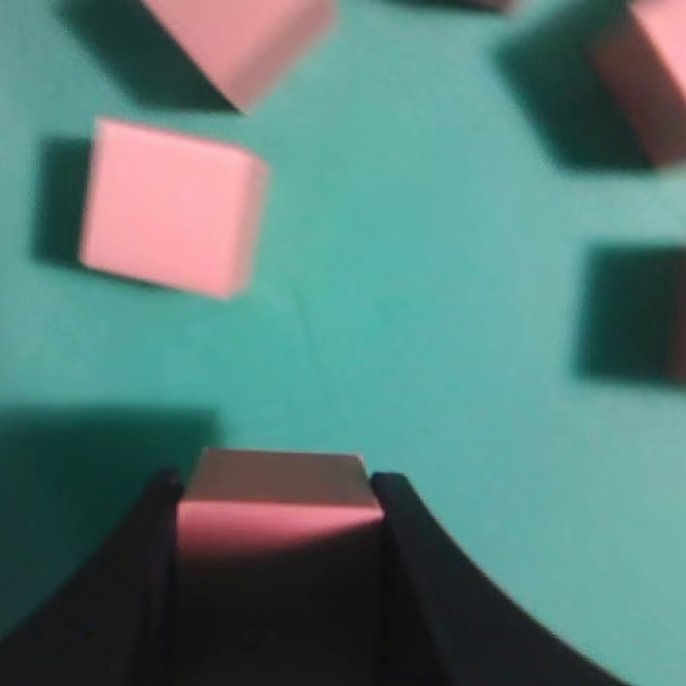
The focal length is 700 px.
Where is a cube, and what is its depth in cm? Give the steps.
Position in the image: (173, 199)
Opposite edges: (88, 193), (256, 227)
Apparent size = √((256 − 88)² + (227 − 193)²) = 171 px
Physical size ≈ 3.7 cm
Depth = focal length × physical size ÷ apparent size = 700 × 3.7 ÷ 171 = 15.1 cm
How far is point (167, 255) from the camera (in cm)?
14.2
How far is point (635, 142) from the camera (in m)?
0.158
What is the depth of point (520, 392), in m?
0.165
